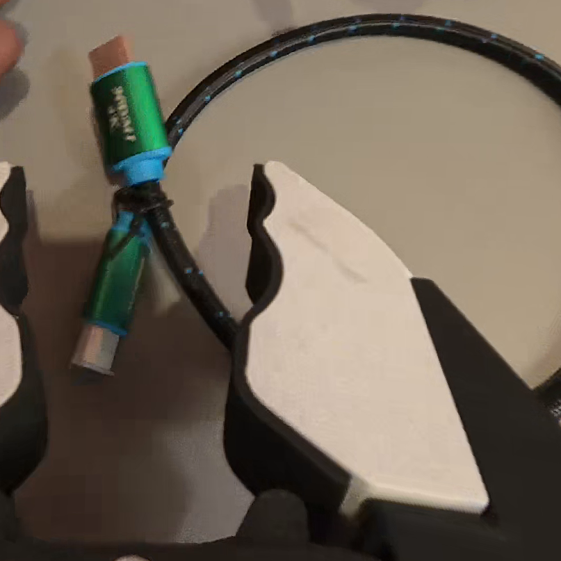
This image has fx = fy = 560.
Q: Can you estimate how far pixel (295, 96) is from pixel (372, 539)?
(A) 27.5 cm (B) 14.0 cm
A: (B)
Q: Can you estimate how far pixel (293, 353) is from pixel (184, 405)?
(A) 8.0 cm (B) 12.7 cm
A: (A)
Q: Can you estimate how far pixel (304, 306) is from pixel (179, 185)?
(A) 5.3 cm (B) 8.9 cm (C) 15.2 cm
A: (B)
Q: Is pixel (304, 306) further away from the camera than pixel (372, 539)?
(A) Yes (B) No
A: (A)
Q: So how far away from us is pixel (179, 185) in this picture?
(A) 2.2 cm (B) 4.3 cm (C) 16.7 cm (D) 8.5 cm
A: (C)
Q: How far does pixel (207, 220) lie from the point of view of this shot?
(A) 10.4 cm (B) 16.6 cm (C) 42.4 cm (D) 26.5 cm
A: (B)
Q: Pixel (293, 353) closer than 10 cm to the lens?
(A) Yes (B) No
A: (A)
